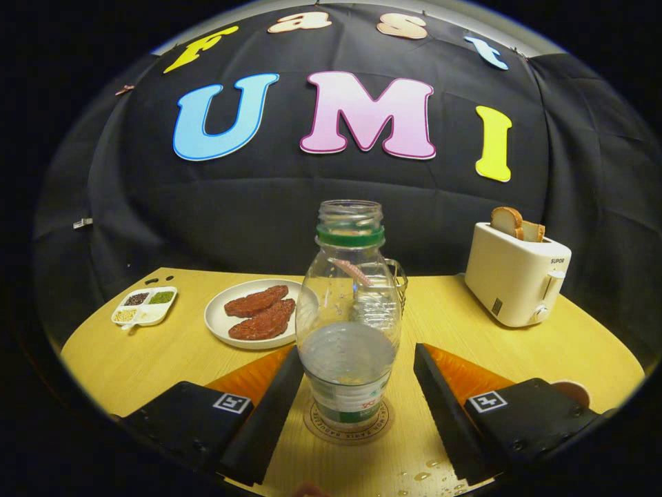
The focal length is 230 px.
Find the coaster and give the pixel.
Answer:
(348, 429)

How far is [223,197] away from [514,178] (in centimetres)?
92.9

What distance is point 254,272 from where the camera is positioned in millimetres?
616

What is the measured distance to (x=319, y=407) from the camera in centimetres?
14.1

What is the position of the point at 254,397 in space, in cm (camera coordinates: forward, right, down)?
(7.9, -4.0, 7.9)

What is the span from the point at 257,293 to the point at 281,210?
9.73 inches

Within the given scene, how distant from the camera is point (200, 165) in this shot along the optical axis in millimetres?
507

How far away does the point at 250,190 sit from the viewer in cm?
54.0

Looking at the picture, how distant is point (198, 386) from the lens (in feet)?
0.240

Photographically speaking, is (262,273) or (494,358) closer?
(494,358)

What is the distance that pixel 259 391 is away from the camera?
0.085 meters

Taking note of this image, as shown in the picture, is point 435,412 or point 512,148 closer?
point 435,412

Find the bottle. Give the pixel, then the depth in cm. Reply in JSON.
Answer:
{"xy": [349, 324], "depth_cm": 10.2}

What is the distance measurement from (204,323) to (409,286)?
44.5 cm

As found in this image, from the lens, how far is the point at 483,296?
37.2 cm

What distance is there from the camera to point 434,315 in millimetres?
361

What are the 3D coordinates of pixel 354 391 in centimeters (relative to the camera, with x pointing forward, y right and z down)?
(10.8, 1.0, 9.7)

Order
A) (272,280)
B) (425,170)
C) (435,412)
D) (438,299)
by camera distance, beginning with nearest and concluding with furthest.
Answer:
(435,412) → (438,299) → (272,280) → (425,170)

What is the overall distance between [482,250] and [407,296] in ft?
0.636
